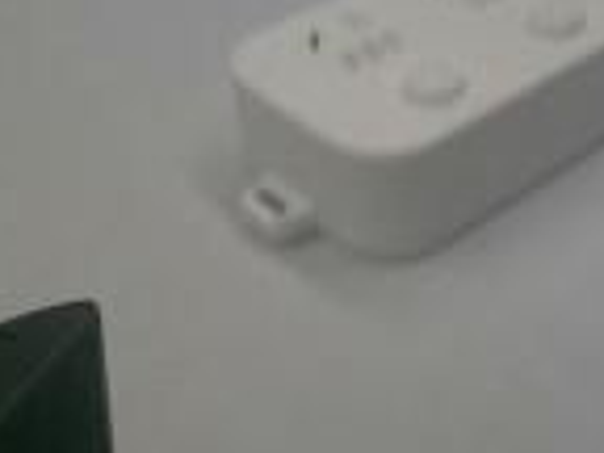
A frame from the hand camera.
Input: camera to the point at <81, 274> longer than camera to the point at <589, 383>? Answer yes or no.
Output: Yes
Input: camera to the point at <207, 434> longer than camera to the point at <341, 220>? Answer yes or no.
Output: No
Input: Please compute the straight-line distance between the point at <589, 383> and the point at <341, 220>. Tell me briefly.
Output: The real-world distance between the point at <589, 383> and the point at <341, 220> is approximately 6.7 cm.
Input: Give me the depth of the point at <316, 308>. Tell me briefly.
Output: The z-distance from the camera to the point at <316, 308> is 20.5 cm.
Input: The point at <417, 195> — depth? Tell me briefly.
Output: Looking through the camera, the point at <417, 195> is about 20.2 cm away.
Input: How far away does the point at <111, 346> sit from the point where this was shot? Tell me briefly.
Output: The estimated depth of the point at <111, 346> from the camera is 20.3 cm.
